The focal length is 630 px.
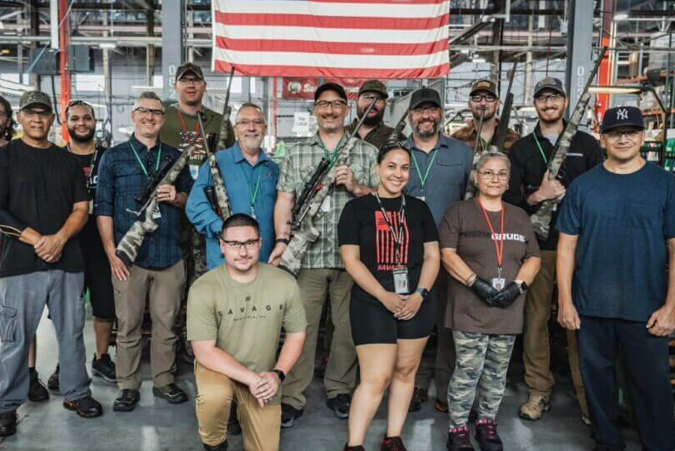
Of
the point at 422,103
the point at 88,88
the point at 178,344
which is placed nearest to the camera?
the point at 422,103

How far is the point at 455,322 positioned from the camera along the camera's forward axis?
330cm

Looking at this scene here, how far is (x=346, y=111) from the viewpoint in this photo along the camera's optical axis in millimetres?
3883

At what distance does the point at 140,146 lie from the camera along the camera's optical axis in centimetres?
388

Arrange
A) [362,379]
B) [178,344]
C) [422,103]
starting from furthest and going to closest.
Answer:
[178,344], [422,103], [362,379]

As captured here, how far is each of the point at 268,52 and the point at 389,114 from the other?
242 centimetres

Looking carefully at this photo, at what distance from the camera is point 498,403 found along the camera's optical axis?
3.41 metres

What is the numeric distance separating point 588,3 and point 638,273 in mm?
3158

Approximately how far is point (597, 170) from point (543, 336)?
1.17 m

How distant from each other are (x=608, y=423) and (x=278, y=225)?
203cm

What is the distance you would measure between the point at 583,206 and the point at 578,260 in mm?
277

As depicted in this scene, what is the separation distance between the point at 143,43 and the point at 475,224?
12983 mm

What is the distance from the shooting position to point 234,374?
9.86 feet

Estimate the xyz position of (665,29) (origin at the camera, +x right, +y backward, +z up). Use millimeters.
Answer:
(8422, -16476, 5033)

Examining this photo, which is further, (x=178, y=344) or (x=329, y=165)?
(x=178, y=344)

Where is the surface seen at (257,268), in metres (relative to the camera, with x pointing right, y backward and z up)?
(-0.41, -3.19, -0.22)

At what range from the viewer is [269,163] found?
3.83 metres

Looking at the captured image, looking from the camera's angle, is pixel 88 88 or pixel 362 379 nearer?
pixel 362 379

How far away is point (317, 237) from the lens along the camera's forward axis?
12.0 ft

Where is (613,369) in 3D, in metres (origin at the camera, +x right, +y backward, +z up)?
(1.39, -3.24, -0.73)

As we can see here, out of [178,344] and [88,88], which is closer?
[178,344]

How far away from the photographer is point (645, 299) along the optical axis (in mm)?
3055

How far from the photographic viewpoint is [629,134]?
119 inches
